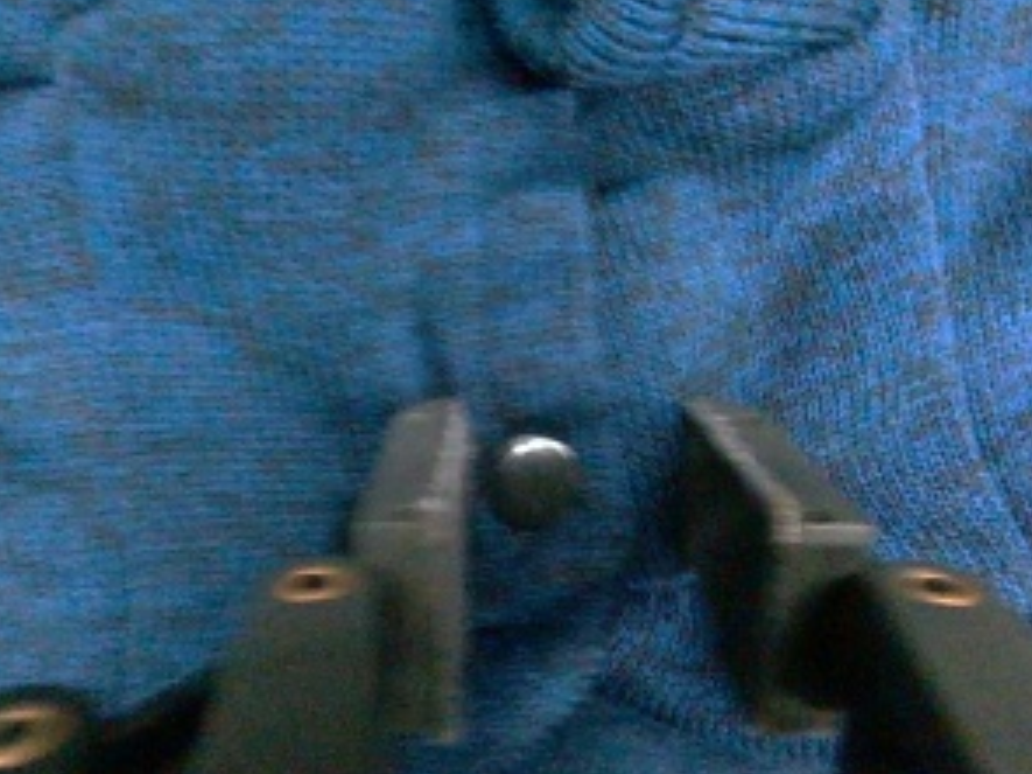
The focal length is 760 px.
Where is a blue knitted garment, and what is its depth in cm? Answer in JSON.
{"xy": [120, 257], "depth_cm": 10.0}
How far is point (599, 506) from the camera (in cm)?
10.1
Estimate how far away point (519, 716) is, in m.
0.100
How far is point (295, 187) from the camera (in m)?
0.099
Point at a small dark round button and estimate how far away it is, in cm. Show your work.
Pixel: (533, 478)
Edge pixels: (538, 436), (538, 527)
Apparent size = 527 − 436 = 91 px
Real size ≈ 1.2 cm
Depth = focal length × real size ÷ apparent size = 760 × 1.2 ÷ 91 = 10.0 cm
